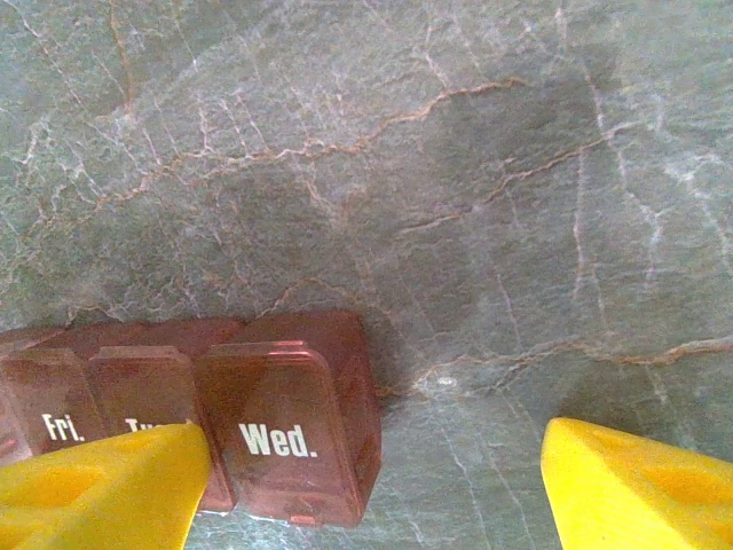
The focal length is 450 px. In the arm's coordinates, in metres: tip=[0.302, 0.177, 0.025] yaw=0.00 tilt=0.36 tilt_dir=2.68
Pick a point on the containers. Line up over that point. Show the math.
Containers: pixel (286, 430)
Spot straight below the gripper: (372, 439)
Error right in the image ≈ -0.015 m
Error up in the image ≈ 0.005 m
Image right, in the arm's axes = (cos(yaw), sin(yaw)) = (cos(0.00), sin(0.00)) = (1.000, 0.000)
Image up, in the arm's axes = (-sin(yaw), cos(yaw)) = (0.000, 1.000)
Move = error right × image right + error up × image up = -0.015 × (1.000, 0.000) + 0.005 × (0.000, 1.000) = (-0.015, 0.005) m
Goal = tip + move = (0.302, 0.177) + (-0.015, 0.005) = (0.287, 0.182) m
Length of the move = √((-0.015)² + 0.005²) = 0.016 m
Lined up before moving (within 0.02 m)? 0.016 < 0.02, so yes
